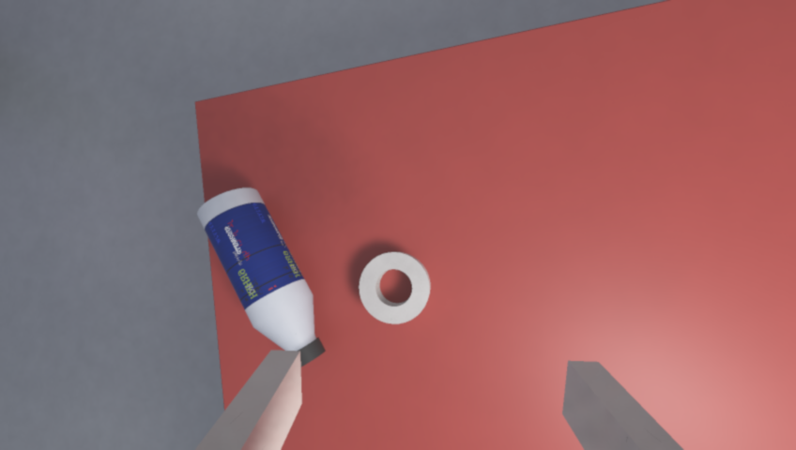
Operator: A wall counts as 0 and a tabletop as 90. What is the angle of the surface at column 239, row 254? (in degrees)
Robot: 86°
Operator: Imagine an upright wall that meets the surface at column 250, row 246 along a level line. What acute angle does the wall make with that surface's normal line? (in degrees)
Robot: 26°
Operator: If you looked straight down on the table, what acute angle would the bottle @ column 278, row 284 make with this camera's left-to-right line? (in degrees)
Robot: 60°
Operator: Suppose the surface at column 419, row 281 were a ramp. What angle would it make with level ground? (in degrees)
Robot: 0°
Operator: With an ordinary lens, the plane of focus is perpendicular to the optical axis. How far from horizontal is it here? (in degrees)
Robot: 9°
